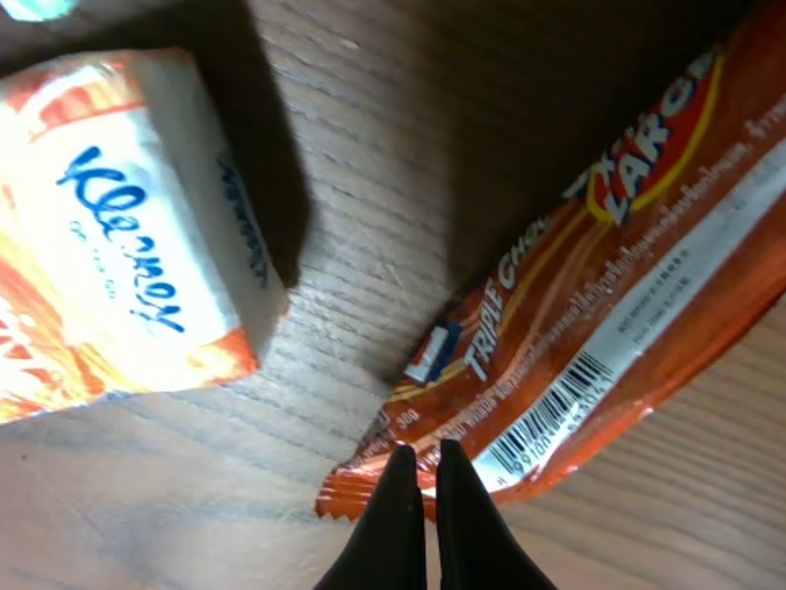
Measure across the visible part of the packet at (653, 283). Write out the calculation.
True span ≈ 3.8 cm
Edges: (571, 186), (715, 356)
Span in pixels = √((715 − 571)² + (356 − 186)²) = 223 px
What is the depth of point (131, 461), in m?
0.141
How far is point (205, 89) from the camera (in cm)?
8.9
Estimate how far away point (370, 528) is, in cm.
6.6
